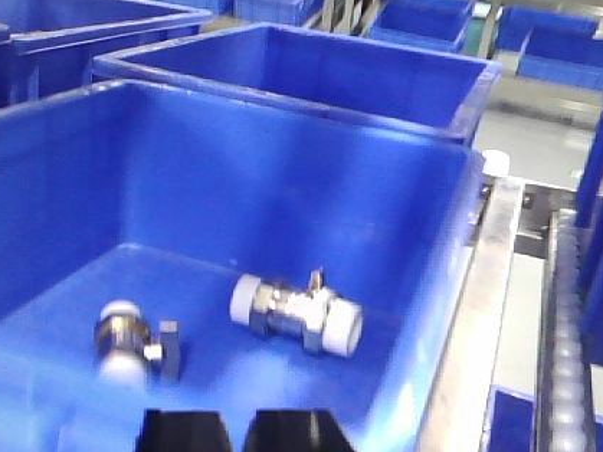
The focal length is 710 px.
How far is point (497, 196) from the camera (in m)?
0.927
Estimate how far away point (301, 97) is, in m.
1.067
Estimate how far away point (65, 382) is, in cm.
22.1
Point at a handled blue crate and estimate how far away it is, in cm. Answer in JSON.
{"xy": [347, 79], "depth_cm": 103.8}
